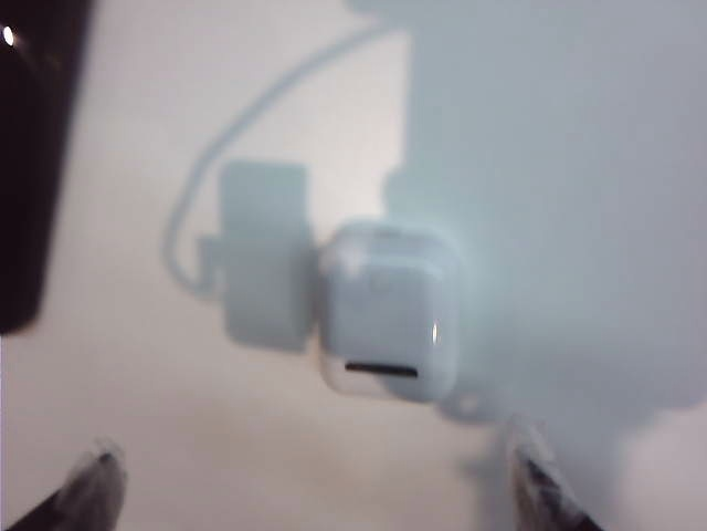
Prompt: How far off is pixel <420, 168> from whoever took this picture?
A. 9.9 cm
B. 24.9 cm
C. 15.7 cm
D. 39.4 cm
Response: C. 15.7 cm

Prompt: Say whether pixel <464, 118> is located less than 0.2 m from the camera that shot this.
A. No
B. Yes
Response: B. Yes

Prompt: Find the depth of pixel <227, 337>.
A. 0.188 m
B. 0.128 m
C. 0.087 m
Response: A. 0.188 m

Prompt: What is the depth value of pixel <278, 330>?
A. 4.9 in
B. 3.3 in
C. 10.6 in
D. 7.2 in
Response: D. 7.2 in

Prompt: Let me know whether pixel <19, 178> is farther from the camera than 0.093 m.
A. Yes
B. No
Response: A. Yes

